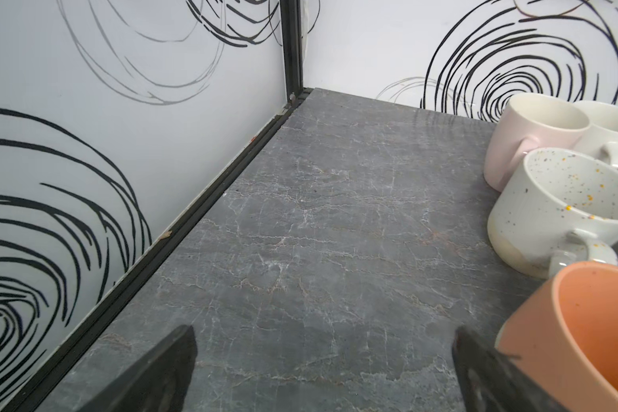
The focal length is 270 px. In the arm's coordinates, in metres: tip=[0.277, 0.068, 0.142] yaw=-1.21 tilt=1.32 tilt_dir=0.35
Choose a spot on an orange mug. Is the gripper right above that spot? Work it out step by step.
Orange mug: pixel (605, 335)
Spot straight below the gripper: below the picture
Error right in the picture ≈ 0.203 m
Error up in the picture ≈ 0.036 m
Picture right, in the arm's axes = (cos(yaw), sin(yaw)) = (cos(-1.21), sin(-1.21)) = (0.353, -0.936)
Picture up, in the arm's axes = (-sin(yaw), cos(yaw)) = (0.936, 0.353)
Move = error right · picture right + error up · picture up = 0.203 · (0.353, -0.936) + 0.036 · (0.936, 0.353) = (0.105, -0.177) m
New position = tip + move = (0.277, 0.068) + (0.105, -0.177) = (0.382, -0.109) m
Distance to move = √(0.105² + (-0.177)²) = 0.206 m
Lined up (within 0.02 m)? 0.206 ≥ 0.02, so no
